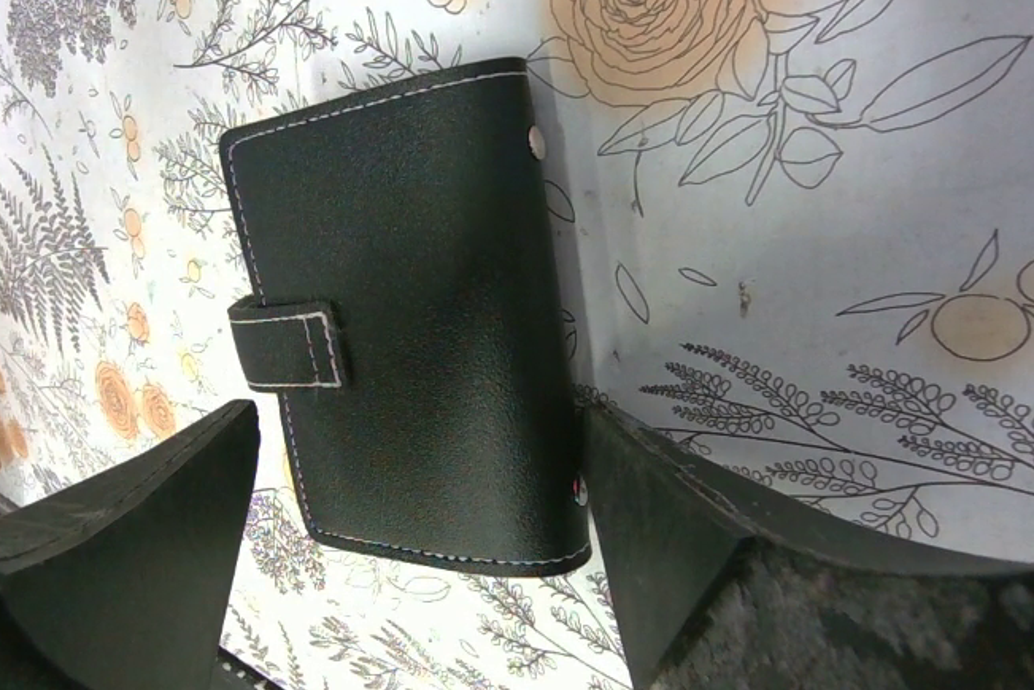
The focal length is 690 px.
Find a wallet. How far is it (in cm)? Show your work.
Position in the image: (413, 261)
Endpoints: (363, 91), (434, 566)
Span in the image = sqrt((434 - 363)**2 + (566 - 91)**2) = 480 px
Real span ~ 10.5 cm
Depth = focal length * real span / span in the image = 690 * 10.5 / 480 = 15.1 cm
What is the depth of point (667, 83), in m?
0.124
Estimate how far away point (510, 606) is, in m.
0.185
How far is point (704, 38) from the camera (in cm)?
11.8
